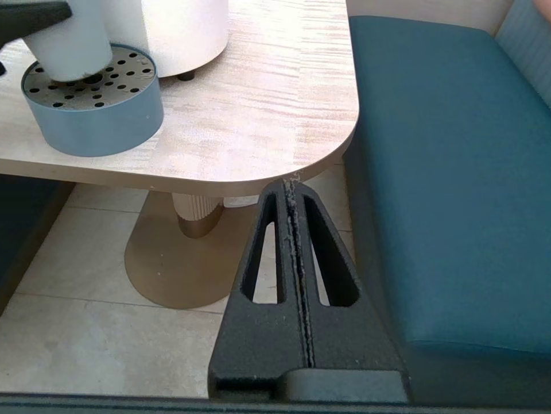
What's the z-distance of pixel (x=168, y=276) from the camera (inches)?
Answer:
40.4 inches
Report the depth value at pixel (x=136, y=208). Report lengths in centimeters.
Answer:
117.7 centimeters
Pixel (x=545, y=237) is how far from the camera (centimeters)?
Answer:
68.3 centimeters
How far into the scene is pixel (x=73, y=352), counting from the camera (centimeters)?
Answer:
87.8 centimeters
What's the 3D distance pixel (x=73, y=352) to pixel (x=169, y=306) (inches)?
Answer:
10.0 inches
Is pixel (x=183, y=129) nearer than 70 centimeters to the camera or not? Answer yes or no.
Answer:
Yes
